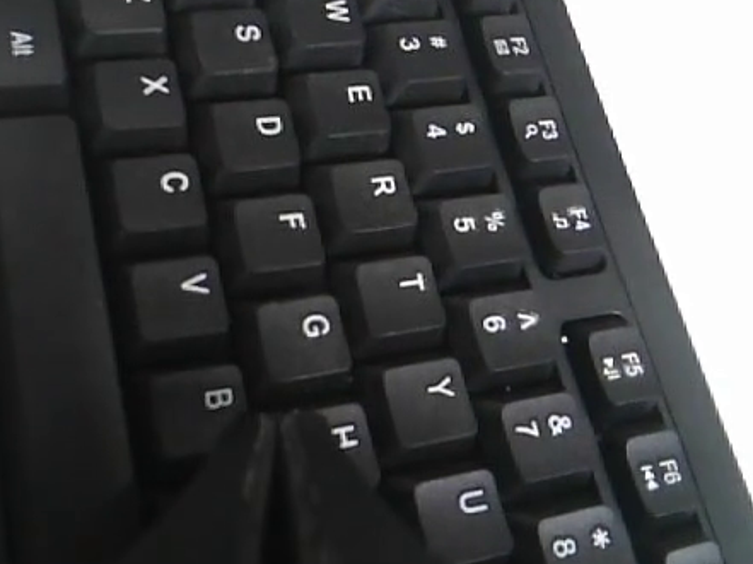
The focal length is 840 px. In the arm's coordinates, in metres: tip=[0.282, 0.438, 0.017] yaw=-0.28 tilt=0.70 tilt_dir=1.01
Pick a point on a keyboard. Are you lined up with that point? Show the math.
Keyboard: at (188, 170)
Spot straight below the gripper: (265, 519)
Offset right in the picture ≈ -0.013 m
Offset up in the picture ≈ 0.057 m
Picture right, in the arm's axes = (cos(yaw), sin(yaw)) = (cos(-0.28), sin(-0.28)) = (0.961, -0.276)
Picture up, in the arm's axes = (-sin(yaw), cos(yaw)) = (0.276, 0.961)
Move = offset right × picture right + offset up × picture up = -0.013 × (0.961, -0.276) + 0.057 × (0.276, 0.961) = (0.003, 0.058) m
Target = tip + move = (0.282, 0.438) + (0.003, 0.058) = (0.285, 0.496) m
Length of the move = √(0.003² + 0.058²) = 0.058 m
Lined up (within 0.02 m)? 0.058 ≥ 0.02, so no
